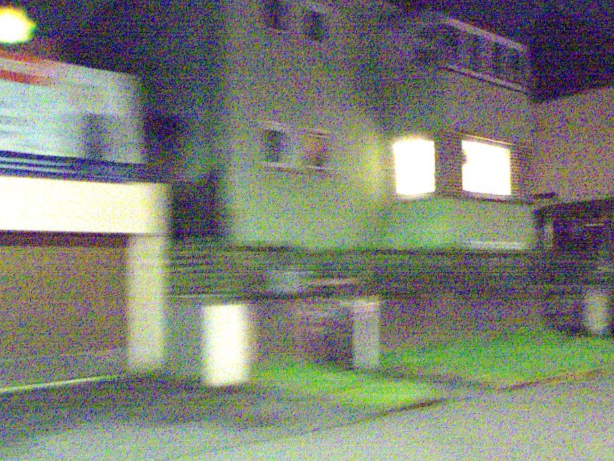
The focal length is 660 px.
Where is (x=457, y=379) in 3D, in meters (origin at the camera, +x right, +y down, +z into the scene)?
(2.03, 1.93, 8.94)

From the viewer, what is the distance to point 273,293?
9.15m

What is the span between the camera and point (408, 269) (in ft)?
36.4

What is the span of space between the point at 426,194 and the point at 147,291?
7714mm

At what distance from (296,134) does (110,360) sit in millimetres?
6742

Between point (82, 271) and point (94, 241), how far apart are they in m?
0.46

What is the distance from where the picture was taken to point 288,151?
14.5m

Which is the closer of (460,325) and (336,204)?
(460,325)

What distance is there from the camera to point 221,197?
43.4 ft

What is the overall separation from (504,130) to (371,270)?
311 inches

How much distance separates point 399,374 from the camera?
9.48 metres

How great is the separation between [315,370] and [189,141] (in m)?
7.31

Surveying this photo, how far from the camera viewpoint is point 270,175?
1401 cm

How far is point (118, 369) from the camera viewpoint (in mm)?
9798

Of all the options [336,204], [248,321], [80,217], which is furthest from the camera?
[336,204]

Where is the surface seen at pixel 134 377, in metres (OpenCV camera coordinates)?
(-2.45, 2.01, 9.27)

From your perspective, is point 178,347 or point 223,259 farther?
point 223,259

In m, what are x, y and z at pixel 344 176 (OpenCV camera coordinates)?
(0.86, -1.19, 15.45)

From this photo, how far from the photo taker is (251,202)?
1363 cm

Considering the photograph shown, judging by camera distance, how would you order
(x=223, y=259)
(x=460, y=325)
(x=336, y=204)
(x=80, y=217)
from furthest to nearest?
(x=336, y=204), (x=460, y=325), (x=223, y=259), (x=80, y=217)

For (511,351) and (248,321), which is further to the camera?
(511,351)

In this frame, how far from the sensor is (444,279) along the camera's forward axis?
38.9 ft

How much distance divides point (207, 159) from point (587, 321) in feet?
31.6
